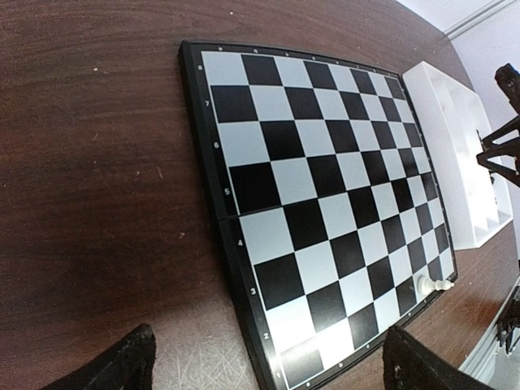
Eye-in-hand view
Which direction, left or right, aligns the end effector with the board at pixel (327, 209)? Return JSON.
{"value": "right"}

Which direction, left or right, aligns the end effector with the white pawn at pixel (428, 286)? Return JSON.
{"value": "right"}

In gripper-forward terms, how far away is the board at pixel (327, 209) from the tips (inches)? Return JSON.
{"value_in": 4.8}

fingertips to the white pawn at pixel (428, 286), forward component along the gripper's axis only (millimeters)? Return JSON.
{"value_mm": 116}

